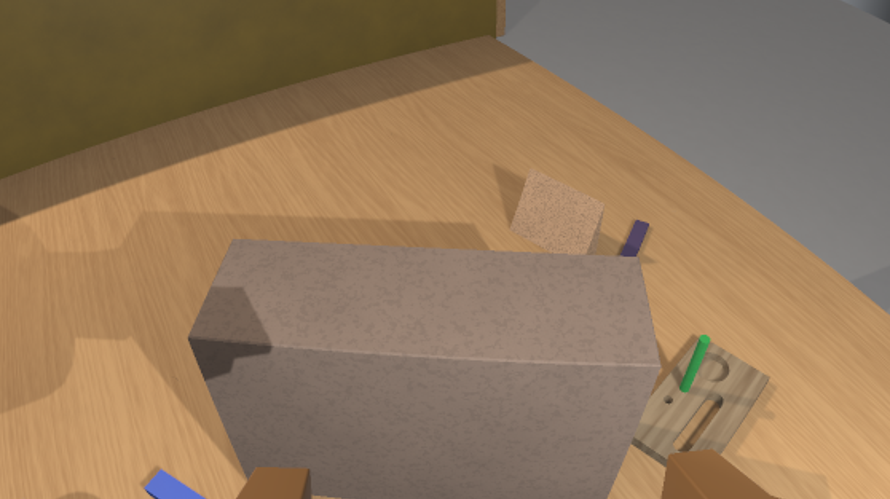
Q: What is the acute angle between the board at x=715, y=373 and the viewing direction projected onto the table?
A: Around 44°.
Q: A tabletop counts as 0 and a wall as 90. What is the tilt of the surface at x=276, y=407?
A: Around 90°.
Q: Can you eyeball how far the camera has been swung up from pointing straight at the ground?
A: Around 49°.
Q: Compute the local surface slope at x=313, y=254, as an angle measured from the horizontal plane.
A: Around 0°.
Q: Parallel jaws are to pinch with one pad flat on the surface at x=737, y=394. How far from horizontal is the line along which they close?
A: Around 90°.
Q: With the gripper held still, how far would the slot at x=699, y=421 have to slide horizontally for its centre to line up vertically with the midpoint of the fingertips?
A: Around 23.1 cm.
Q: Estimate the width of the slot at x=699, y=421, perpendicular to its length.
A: Around 1.2 cm.
